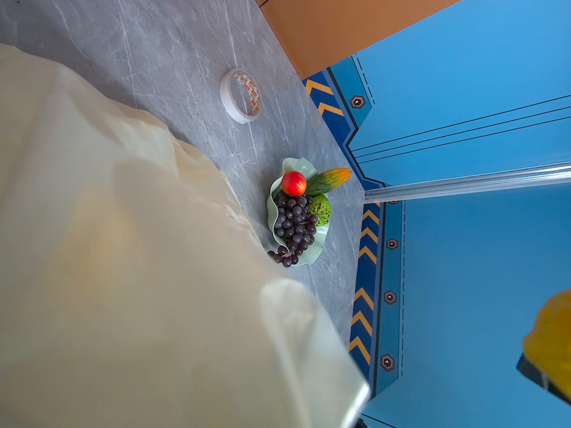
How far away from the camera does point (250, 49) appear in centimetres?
52.8

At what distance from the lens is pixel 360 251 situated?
1019 mm

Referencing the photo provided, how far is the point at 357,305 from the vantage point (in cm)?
92.7

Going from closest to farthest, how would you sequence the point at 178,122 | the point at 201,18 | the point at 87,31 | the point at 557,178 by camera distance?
1. the point at 87,31
2. the point at 178,122
3. the point at 201,18
4. the point at 557,178

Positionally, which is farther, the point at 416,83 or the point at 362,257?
the point at 362,257

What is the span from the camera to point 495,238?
0.776m

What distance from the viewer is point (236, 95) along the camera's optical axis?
0.481 meters

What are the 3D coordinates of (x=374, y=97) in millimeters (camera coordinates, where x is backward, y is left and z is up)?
(-712, -267, 328)

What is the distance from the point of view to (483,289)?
2.423ft

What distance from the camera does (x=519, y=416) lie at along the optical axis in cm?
59.2

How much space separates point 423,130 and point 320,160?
0.350 m

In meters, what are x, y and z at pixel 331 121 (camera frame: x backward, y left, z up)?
(-0.826, -0.160, 0.299)

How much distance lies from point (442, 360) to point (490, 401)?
0.121 meters

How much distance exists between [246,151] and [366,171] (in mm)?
657

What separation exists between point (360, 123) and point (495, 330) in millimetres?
700

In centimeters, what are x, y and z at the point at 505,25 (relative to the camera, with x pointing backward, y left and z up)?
(-50.1, -46.9, 37.4)

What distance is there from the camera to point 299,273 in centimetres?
61.3

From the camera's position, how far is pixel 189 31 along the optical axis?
1.338ft

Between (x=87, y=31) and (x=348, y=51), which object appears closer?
(x=87, y=31)

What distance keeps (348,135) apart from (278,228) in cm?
53.0

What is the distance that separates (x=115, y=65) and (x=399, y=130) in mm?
771

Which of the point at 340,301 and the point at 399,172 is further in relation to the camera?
the point at 399,172

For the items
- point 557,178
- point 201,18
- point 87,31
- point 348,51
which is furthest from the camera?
point 557,178
